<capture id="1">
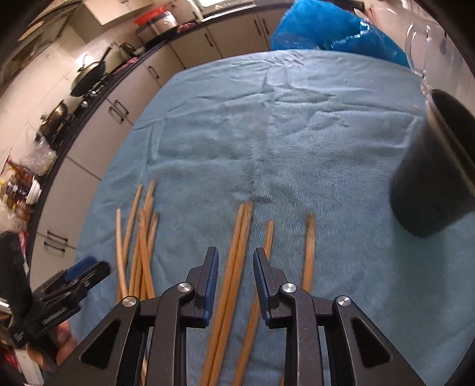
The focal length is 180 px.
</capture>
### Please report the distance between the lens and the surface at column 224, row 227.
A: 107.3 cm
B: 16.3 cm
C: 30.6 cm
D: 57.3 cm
B

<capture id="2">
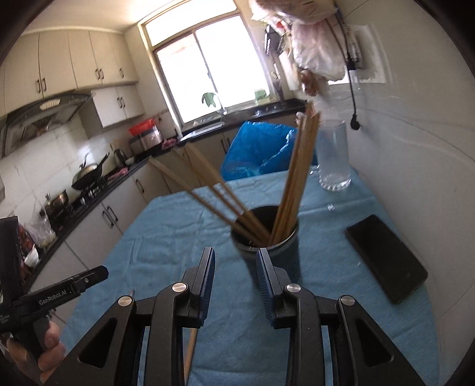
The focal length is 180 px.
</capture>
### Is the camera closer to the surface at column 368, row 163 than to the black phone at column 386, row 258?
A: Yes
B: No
B

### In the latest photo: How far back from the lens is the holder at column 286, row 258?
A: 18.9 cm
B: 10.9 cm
A

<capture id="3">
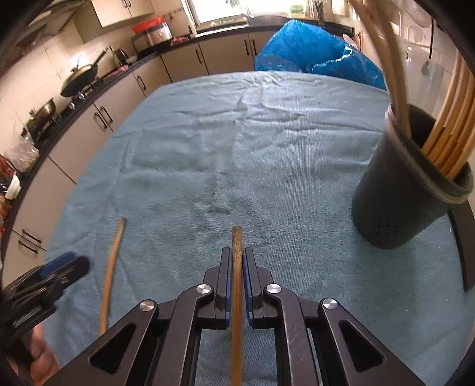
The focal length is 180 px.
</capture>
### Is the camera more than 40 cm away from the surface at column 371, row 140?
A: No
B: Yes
A

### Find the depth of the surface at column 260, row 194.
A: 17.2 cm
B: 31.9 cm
A

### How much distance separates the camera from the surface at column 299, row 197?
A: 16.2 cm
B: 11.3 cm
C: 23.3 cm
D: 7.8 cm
A

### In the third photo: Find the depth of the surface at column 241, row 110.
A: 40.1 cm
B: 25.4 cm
B

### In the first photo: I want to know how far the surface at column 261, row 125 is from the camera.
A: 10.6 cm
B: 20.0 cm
B

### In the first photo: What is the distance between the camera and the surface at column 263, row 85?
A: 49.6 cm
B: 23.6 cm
B

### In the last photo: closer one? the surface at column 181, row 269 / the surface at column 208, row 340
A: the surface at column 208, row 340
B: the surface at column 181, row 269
A

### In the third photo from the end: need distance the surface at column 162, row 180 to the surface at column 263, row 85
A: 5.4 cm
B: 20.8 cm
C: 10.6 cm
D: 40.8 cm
B

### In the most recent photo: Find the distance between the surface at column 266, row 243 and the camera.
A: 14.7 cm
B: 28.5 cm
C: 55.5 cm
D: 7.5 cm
A

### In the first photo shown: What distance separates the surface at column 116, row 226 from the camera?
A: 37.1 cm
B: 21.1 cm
B

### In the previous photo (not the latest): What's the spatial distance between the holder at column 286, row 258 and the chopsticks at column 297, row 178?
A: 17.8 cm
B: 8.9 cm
B

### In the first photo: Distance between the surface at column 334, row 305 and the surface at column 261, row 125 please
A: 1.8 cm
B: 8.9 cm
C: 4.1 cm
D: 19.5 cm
D

